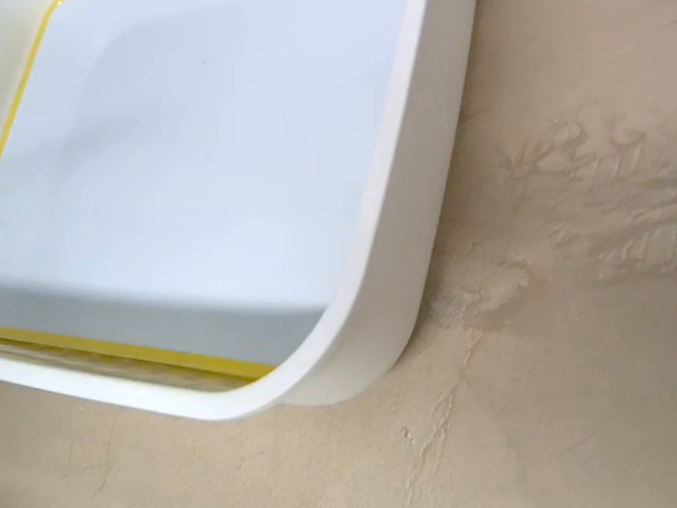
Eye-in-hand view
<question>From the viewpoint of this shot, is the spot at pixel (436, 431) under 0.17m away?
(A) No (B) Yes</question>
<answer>A</answer>
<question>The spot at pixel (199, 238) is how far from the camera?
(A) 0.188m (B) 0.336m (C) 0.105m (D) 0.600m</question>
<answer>B</answer>
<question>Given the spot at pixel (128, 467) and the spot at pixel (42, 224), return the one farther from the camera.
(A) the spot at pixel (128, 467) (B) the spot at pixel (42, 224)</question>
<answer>B</answer>
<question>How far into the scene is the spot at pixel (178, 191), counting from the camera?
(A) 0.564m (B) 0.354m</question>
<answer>B</answer>
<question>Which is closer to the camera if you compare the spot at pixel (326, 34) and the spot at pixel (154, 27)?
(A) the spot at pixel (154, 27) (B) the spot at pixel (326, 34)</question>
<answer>B</answer>
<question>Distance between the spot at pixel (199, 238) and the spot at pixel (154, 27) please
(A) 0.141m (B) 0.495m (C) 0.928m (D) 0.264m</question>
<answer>A</answer>
